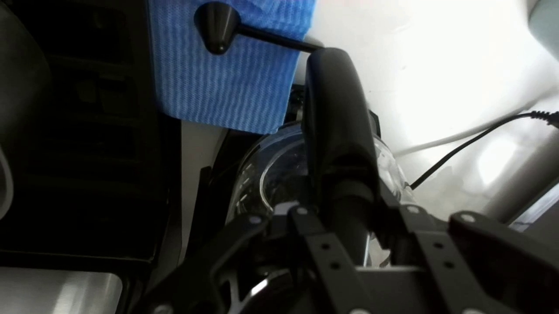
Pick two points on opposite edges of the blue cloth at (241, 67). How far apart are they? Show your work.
Physical span ≈ 11.8 cm
Endpoints: (153, 67), (295, 67)
Span in the image = 295 - 153 = 142 px
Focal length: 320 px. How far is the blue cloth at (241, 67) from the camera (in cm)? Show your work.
Depth = focal length × physical span / span in the image = 320 × 11.8 / 142 = 26.6 cm
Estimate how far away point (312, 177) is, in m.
0.162
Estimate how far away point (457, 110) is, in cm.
33.1
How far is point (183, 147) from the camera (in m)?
0.354
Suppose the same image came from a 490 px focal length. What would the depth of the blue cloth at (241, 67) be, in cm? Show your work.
Depth = focal length × physical span / span in the image = 490 × 11.8 / 142 = 40.7 cm
